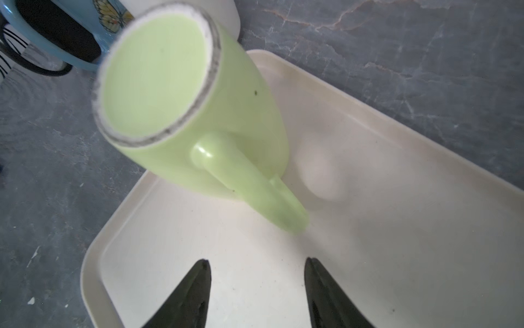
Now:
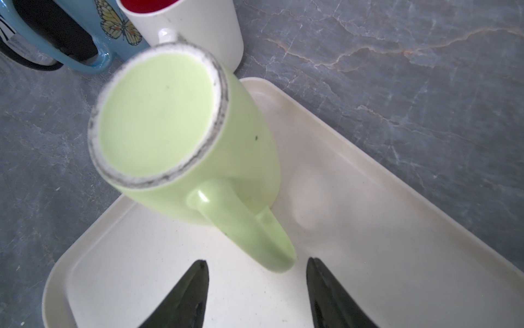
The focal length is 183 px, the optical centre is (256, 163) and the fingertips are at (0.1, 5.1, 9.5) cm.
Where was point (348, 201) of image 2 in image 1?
[362, 163]
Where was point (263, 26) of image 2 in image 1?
out of view
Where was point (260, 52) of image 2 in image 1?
[258, 24]
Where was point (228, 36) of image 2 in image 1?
[223, 12]
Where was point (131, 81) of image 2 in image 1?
[127, 50]
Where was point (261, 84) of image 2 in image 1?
[262, 56]
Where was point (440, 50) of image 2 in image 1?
out of view
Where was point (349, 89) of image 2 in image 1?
[354, 47]
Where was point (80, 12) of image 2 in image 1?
[78, 9]
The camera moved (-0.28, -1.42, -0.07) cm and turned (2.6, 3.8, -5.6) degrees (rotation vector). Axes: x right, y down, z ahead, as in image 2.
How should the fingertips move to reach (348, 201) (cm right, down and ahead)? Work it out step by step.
Match in image 1: (362, 163)
Lens distortion: small, but non-square pixels can throw off triangulation
Estimated depth ≈ 14.3 cm
Right of the camera ≈ 7.2 cm
Down from the camera ≈ 2.8 cm
Offset = (right, down, depth) - fingertips = (7.2, 2.8, 14.3) - (0.1, 5.1, 9.5) = (7.1, -2.3, 4.8) cm
Between the fingers? no
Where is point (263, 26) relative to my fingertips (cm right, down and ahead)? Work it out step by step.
Match in image 1: out of view, so can't triangulate
Estimated depth ≈ 21.1 cm
Right of the camera ≈ 0.8 cm
Down from the camera ≈ -14.7 cm
Offset = (right, down, depth) - fingertips = (0.8, -14.7, 21.1) - (0.1, 5.1, 9.5) = (0.7, -19.8, 11.6) cm
Between the fingers? no
